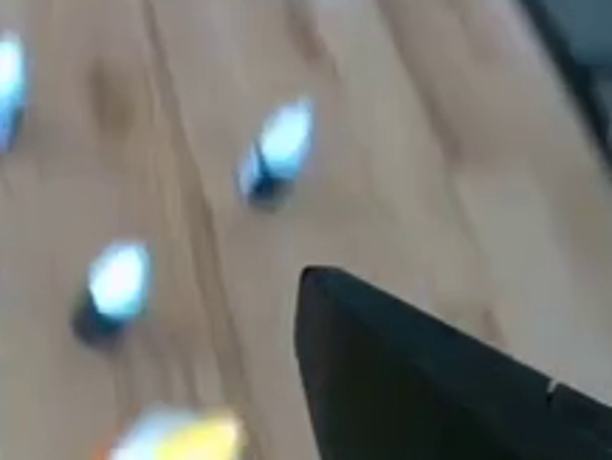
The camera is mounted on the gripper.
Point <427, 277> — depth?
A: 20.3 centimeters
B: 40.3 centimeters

B

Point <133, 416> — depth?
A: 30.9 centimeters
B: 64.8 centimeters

A

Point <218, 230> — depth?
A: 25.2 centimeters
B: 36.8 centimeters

B

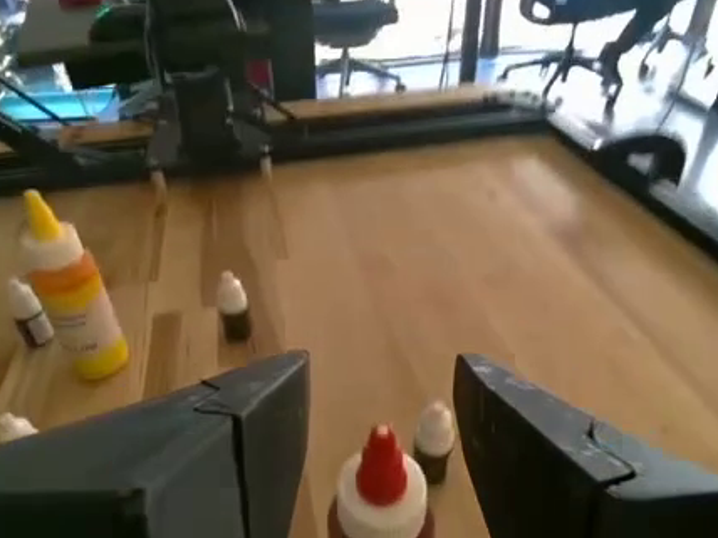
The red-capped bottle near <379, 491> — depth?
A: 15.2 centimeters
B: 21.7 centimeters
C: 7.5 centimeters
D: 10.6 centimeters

A

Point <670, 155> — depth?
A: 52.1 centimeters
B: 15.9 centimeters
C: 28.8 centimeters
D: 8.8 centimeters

A

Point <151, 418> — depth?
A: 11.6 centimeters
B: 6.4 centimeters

B

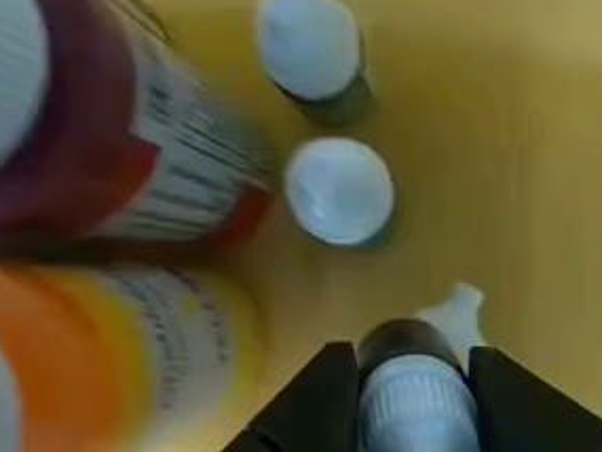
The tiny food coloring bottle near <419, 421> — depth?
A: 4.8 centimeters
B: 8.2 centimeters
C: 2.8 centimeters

B

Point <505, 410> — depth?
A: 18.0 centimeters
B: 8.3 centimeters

B

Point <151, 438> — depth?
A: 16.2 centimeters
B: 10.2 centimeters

B

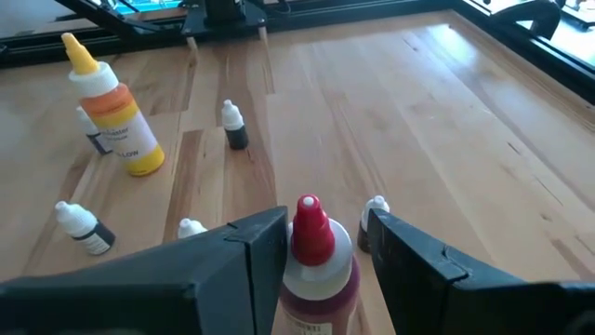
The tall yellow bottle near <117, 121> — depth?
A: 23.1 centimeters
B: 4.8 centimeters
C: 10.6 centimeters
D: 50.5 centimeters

A

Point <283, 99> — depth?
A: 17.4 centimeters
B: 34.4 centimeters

B

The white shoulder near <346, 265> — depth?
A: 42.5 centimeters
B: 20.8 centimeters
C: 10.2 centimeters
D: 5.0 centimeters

C

